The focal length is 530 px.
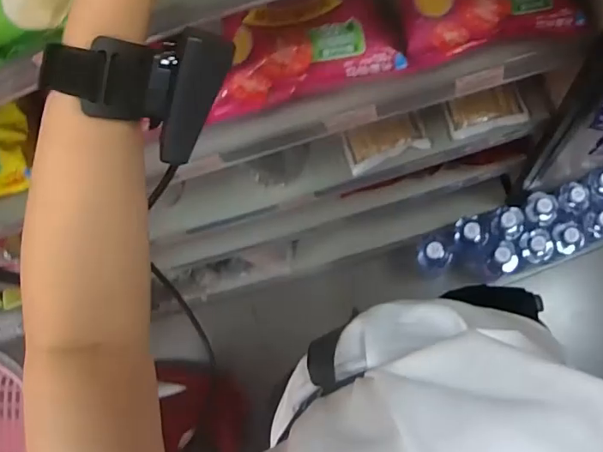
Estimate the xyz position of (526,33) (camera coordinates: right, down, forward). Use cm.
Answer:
(22.8, -19.7, 48.2)

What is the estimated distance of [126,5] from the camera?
0.731 feet

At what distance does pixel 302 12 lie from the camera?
478mm

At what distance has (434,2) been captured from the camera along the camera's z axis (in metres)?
0.471

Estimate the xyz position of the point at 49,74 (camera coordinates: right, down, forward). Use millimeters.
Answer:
(-123, -62, 222)

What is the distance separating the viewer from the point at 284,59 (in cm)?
49.0

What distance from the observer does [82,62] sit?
21.9cm

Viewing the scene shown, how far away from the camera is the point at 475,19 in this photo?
1.547 ft

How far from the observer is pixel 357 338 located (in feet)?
1.413

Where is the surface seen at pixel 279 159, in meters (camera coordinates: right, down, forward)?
(-0.033, -0.095, 0.765)

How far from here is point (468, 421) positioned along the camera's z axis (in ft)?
0.790

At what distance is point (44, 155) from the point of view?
22.8 centimetres
